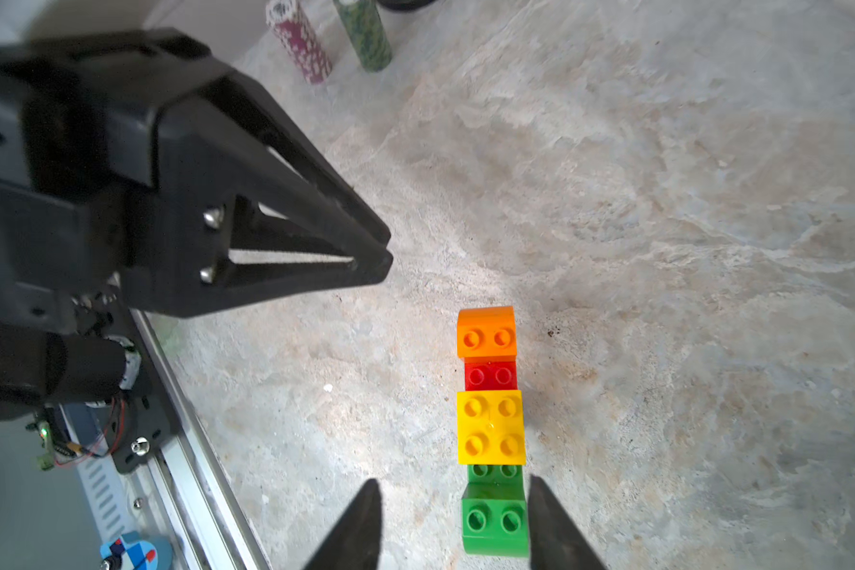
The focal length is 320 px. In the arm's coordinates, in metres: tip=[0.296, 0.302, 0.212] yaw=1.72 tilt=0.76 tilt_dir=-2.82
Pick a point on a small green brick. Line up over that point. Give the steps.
Small green brick: pixel (495, 520)
Going straight down, the gripper lands at: (471, 461)
Gap right in the image ≈ 0.009 m
Gap up in the image ≈ -0.025 m
Image right, in the arm's axes = (cos(yaw), sin(yaw)) = (cos(1.72), sin(1.72)) = (-0.149, 0.989)
Image up, in the arm's axes = (-sin(yaw), cos(yaw)) = (-0.989, -0.149)
Move = gap right × image right + gap up × image up = 0.009 × (-0.149, 0.989) + (-0.025) × (-0.989, -0.149) = (0.023, 0.013) m
Target = tip + move = (0.296, 0.302) + (0.023, 0.013) = (0.319, 0.315) m
Length of the move = √(0.023² + 0.013²) = 0.026 m
Already lined up (within 0.02 m)? 0.026 ≥ 0.02, so no
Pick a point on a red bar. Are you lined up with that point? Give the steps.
Red bar: pixel (490, 376)
Going straight down, the gripper lands at: (471, 461)
Gap right in the image ≈ 0.009 m
Gap up in the image ≈ 0.038 m
Image right, in the arm's axes = (cos(yaw), sin(yaw)) = (cos(1.72), sin(1.72)) = (-0.149, 0.989)
Image up, in the arm's axes = (-sin(yaw), cos(yaw)) = (-0.989, -0.149)
Move = gap right × image right + gap up × image up = 0.009 × (-0.149, 0.989) + 0.038 × (-0.989, -0.149) = (-0.039, 0.003) m
Target = tip + move = (0.296, 0.302) + (-0.039, 0.003) = (0.257, 0.305) m
Length of the move = √((-0.039)² + 0.003²) = 0.039 m
Lined up (within 0.02 m)? 0.039 ≥ 0.02, so no
